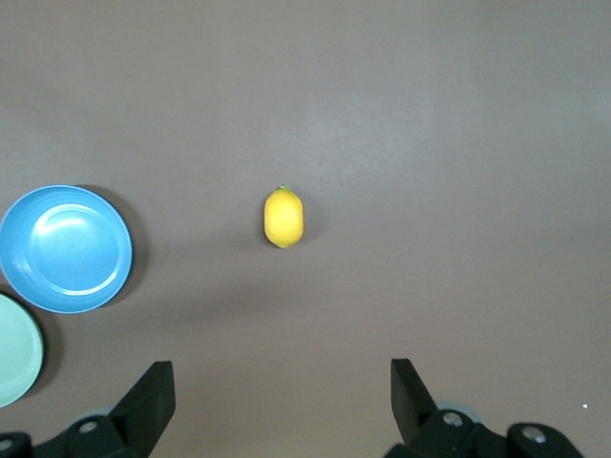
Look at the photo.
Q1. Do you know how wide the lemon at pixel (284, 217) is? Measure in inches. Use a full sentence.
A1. Side to side, the width of the lemon at pixel (284, 217) is about 2.3 inches.

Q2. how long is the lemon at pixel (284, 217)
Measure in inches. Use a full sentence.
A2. The true length of the lemon at pixel (284, 217), not its pixel size, is 3.7 inches.

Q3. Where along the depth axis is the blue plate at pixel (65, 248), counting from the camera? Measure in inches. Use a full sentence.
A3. The distance between the camera and the blue plate at pixel (65, 248) comes out to 22.5 inches.

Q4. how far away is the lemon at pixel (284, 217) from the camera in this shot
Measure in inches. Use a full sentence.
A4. The range from the camera to the lemon at pixel (284, 217) is 21.0 inches.

